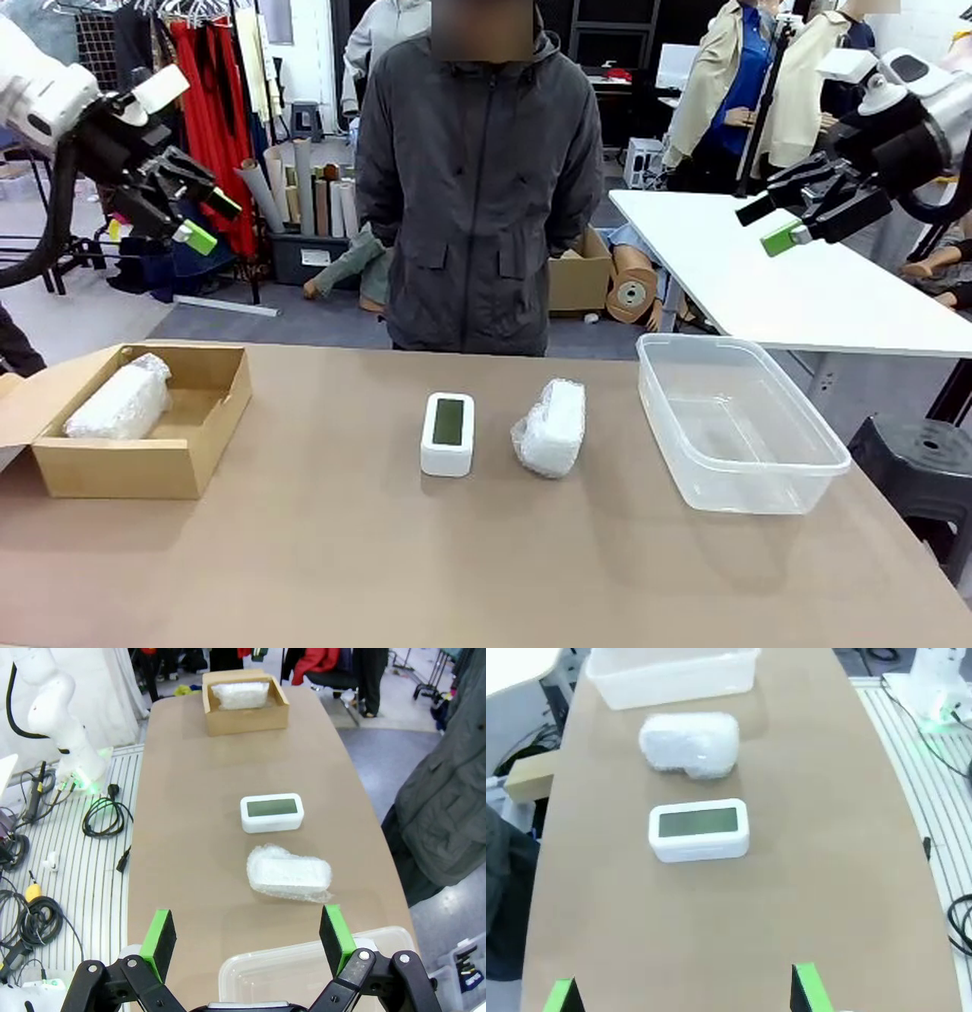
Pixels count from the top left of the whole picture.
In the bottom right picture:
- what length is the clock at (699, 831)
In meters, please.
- I make the clock at (699, 831) about 0.133 meters.
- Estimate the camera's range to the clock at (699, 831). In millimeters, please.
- It's 515 millimeters away.
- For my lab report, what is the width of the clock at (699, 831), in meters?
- 0.082 meters, roughly.
